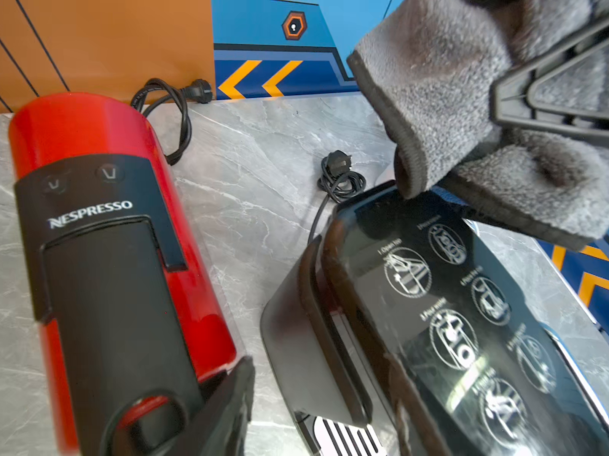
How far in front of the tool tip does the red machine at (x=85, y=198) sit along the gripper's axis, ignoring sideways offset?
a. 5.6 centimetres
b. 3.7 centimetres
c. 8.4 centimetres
a
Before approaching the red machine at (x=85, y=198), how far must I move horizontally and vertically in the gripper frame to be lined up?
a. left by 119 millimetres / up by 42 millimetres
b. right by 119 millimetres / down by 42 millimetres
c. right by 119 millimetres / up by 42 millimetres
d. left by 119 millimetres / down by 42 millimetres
a
